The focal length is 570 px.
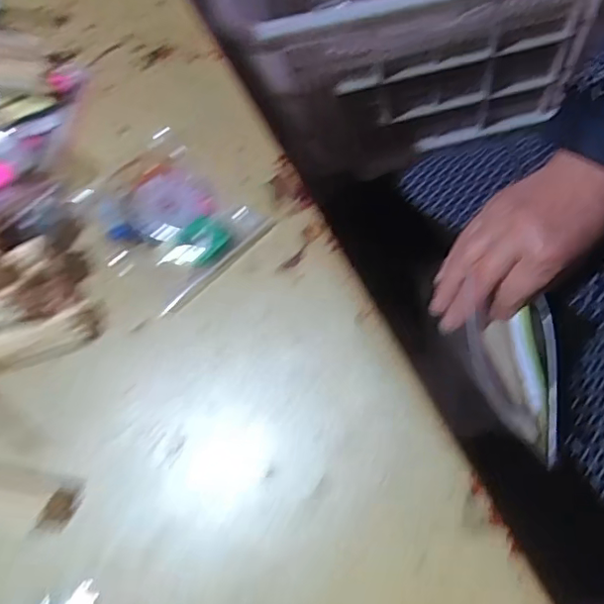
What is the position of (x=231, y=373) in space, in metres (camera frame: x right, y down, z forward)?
(-0.036, 0.037, 0.352)

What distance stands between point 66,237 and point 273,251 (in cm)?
12.6

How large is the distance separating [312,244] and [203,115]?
0.12 m

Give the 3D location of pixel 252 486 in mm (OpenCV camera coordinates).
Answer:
(-22, 96, 340)

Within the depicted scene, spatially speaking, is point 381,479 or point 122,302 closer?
point 381,479

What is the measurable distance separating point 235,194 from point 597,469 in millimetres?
348

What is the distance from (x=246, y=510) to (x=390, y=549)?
0.263ft

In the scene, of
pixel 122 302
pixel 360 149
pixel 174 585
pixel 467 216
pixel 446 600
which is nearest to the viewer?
pixel 446 600

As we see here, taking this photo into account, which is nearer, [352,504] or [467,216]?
[352,504]

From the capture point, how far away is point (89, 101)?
40.8 centimetres

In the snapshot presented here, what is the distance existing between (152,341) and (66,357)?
0.05 m

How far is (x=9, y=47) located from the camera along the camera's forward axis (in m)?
0.40

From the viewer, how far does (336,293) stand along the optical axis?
342 millimetres

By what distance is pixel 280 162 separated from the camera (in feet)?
1.21

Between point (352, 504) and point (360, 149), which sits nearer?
point (352, 504)

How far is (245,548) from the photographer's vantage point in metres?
0.34

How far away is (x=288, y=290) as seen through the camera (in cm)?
35.1

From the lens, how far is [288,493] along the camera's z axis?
0.34 m

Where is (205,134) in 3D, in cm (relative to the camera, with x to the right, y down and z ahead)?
(-6.1, -11.4, 38.1)

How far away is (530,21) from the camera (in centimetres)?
53.7

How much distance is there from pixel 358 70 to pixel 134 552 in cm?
47.2

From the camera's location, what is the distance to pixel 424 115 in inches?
26.96

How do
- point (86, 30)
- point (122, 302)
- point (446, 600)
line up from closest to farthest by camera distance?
1. point (446, 600)
2. point (122, 302)
3. point (86, 30)
